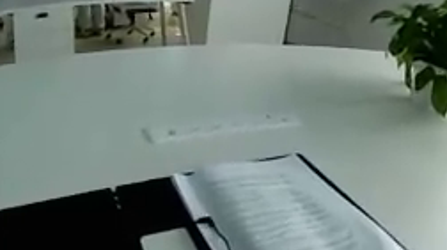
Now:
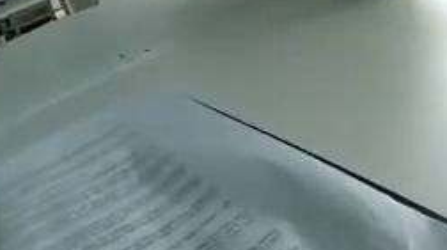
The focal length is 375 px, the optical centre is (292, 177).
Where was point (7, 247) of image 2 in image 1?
[233, 208]
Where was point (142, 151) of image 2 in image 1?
[296, 190]
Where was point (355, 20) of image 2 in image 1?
[412, 139]
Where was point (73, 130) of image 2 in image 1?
[254, 161]
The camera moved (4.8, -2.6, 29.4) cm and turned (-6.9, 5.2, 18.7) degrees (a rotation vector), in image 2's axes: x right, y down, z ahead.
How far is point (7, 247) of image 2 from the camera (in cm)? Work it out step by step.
Match in image 1: (233, 208)
Lens distortion: too large to triangulate
Estimated depth ~ 15.6 cm
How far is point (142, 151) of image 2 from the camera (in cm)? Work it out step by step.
Match in image 1: (296, 190)
Lens distortion: too large to triangulate
Estimated depth ~ 22.7 cm
